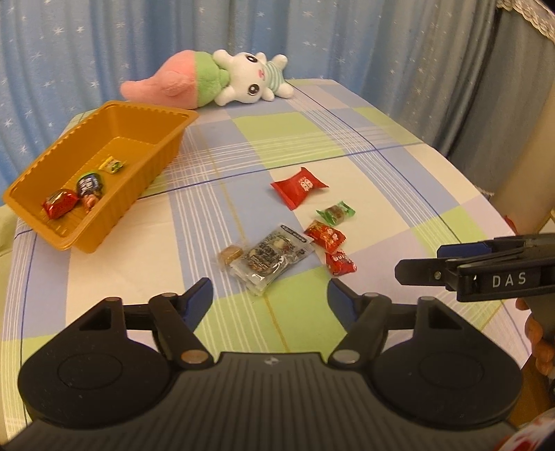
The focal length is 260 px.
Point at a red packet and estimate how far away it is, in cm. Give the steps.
Pixel: (293, 190)
Edges: (281, 197), (314, 176)
Span in pixels = √((314 − 281)² + (197 − 176)²) = 39 px
True span ≈ 5.2 cm
Distance = focal length × true span / span in pixels = 260 × 5.2 / 39 = 34.7 cm
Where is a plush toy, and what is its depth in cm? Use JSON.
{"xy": [191, 78], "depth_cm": 42.6}
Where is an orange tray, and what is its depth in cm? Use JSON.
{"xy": [141, 135], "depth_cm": 39.4}
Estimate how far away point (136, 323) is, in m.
0.083
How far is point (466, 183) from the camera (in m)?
0.406
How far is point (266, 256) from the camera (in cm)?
25.2
